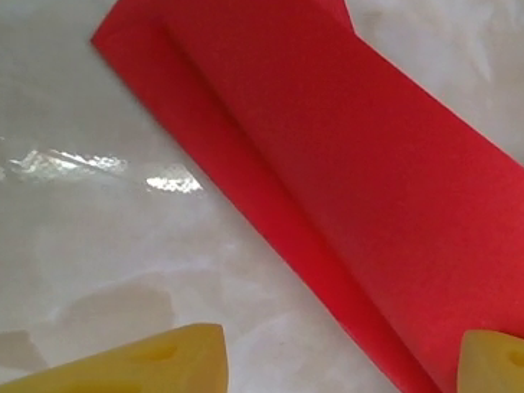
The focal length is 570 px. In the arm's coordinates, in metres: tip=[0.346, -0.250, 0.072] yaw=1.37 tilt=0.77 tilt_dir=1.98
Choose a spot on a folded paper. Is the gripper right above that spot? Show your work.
Folded paper: pixel (364, 172)
Where the gripper would land: (198, 278)
Offset right in the picture: about 0.007 m
Offset up in the picture: about 0.030 m
Picture right, in the arm's axes = (cos(yaw), sin(yaw)) = (cos(1.37), sin(1.37)) = (0.199, 0.980)
Picture up, in the arm's axes = (-sin(yaw), cos(yaw)) = (-0.980, 0.199)
Move = offset right * picture right + offset up * picture up = 0.007 * (0.199, 0.980) + 0.030 * (-0.980, 0.199) = (-0.028, 0.013) m
Goal = tip + move = (0.346, -0.250) + (-0.028, 0.013) = (0.318, -0.237) m
Distance to move = sqrt((-0.028)^2 + 0.013^2) = 0.031 m
Lined up (within 0.02 m)? 0.031 >= 0.02, so no
